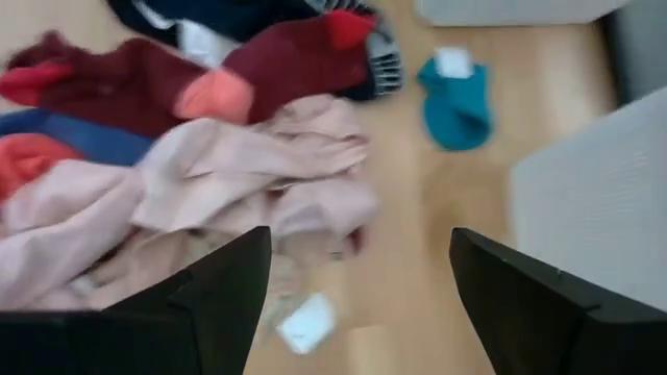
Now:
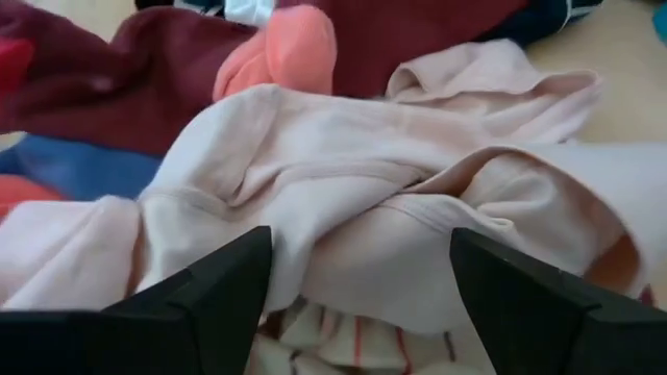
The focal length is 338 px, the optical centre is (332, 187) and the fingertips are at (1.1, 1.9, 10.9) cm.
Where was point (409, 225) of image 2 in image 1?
[270, 204]
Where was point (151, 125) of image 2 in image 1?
[133, 114]
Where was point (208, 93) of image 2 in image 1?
[173, 103]
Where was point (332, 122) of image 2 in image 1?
[243, 144]
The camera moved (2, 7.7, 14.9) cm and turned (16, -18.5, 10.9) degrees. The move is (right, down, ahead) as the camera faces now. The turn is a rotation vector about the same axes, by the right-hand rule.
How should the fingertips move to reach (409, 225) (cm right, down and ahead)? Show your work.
In image 1: (270, 204)
Lens distortion: small
Corrected for the turn = (270, 204) rotated by (-16, 18.5, -10.9) degrees = (394, 304)
Parallax in y = 304 - 225 = 79 px
Pixels from centre = 304 - 187 = 117 px
Depth = (focal length * move down - pixels from centre * move ahead) / parallax = (338 * 7.7 - 117 * 14.9) / 79 = (2602.6 - 1743.3) / 79 = 859.3 / 79 = 10.9 cm
Right of the camera = (x - centre x) * depth / focal length = (409 - 332) * 10.9 / 338 = 2.5 cm
Down from the camera = (y - centre y) * depth / focal length = (225 - 187) * 10.9 / 338 = 1.2 cm
Offset = (right, down, depth) - fingertips = (2.5, 1.2, 10.9) - (1.1, 1.9, 10.9) = (1.4, -0.7, 0.0) cm
Between the fingers? yes
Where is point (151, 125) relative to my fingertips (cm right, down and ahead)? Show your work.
In image 1: (133, 114)
Lens distortion: small
Corrected for the turn = (133, 114) rotated by (-16, 18.5, -10.9) degrees = (261, 237)
Parallax in y = 237 - 125 = 112 px
Pixels from centre = 237 - 187 = 50 px
Depth = (focal length * move down - pixels from centre * move ahead) / parallax = (338 * 7.7 - 50 * 14.9) / 112 = (2602.6 - 745) / 112 = 1857.6 / 112 = 16.6 cm
Right of the camera = (x - centre x) * depth / focal length = (151 - 332) * 16.6 / 338 = -8.9 cm
Down from the camera = (y - centre y) * depth / focal length = (125 - 187) * 16.6 / 338 = -3.0 cm
Offset = (right, down, depth) - fingertips = (-8.9, -3.0, 16.6) - (1.1, 1.9, 10.9) = (-10.0, -4.9, 5.7) cm
Between the fingers? no
